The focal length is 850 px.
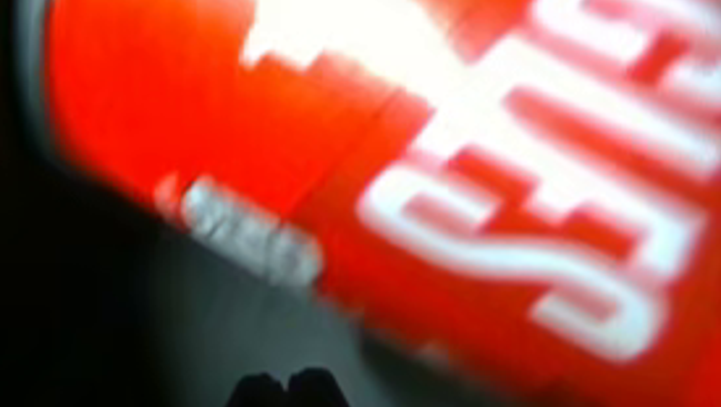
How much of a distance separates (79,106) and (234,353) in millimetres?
66

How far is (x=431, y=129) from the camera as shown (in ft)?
0.159

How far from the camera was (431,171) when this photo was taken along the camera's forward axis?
50mm

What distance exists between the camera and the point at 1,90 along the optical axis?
59mm

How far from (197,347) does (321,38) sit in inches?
3.09

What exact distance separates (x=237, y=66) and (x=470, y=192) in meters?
0.016

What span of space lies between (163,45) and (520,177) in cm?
2.3

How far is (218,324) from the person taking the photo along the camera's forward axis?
0.385 feet

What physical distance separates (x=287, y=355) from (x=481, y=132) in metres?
0.075

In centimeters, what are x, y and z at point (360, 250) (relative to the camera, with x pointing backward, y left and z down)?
(-5.5, 0.0, 0.3)

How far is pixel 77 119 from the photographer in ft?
0.194

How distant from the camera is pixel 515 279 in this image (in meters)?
0.051

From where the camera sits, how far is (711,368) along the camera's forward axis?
0.050 metres

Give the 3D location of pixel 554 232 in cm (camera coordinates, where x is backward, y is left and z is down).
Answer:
(-4.9, -1.1, 0.1)

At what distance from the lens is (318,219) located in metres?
0.055

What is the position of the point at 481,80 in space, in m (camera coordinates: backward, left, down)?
(-0.046, -0.006, -0.007)

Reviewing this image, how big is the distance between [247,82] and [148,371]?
78 mm

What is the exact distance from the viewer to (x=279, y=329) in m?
0.116
